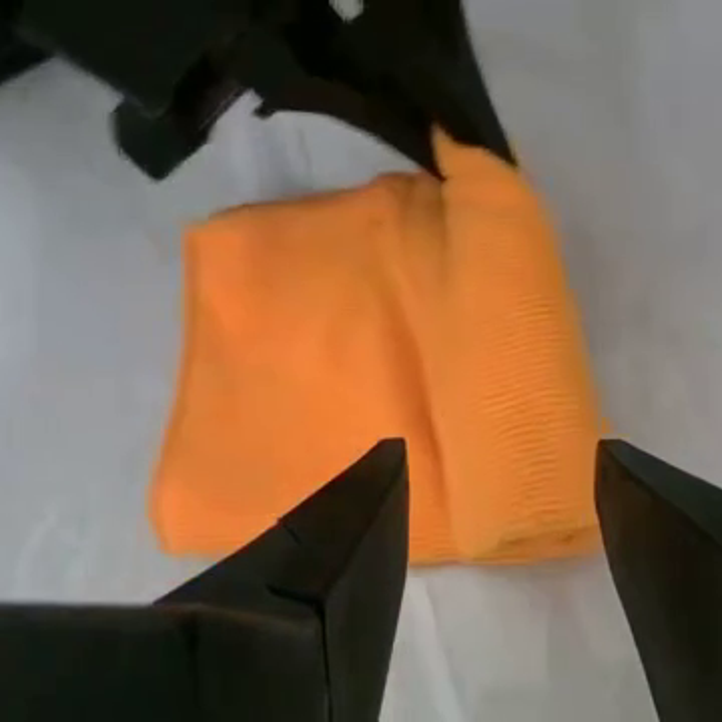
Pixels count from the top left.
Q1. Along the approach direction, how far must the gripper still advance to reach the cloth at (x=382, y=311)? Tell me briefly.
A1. About 121 millimetres, forward only.

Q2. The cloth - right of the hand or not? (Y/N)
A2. N

